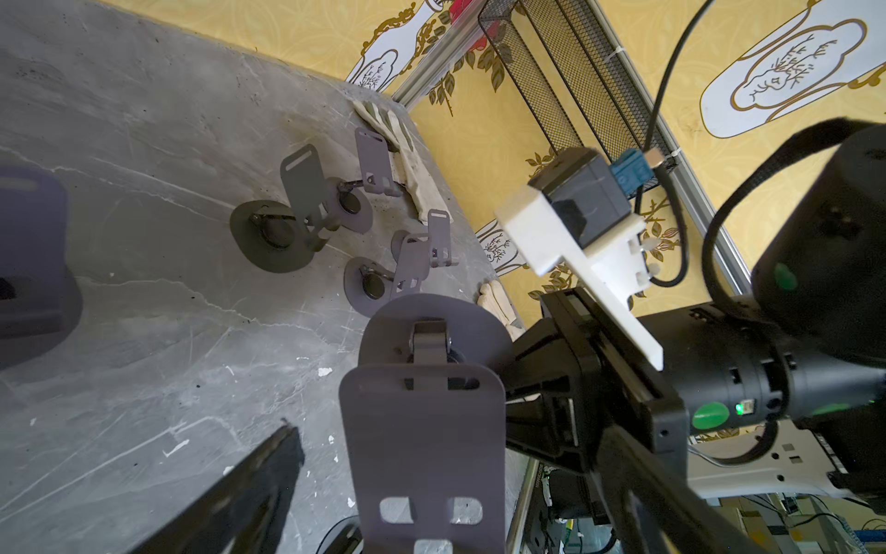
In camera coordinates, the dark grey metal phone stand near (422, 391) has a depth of 11 cm.
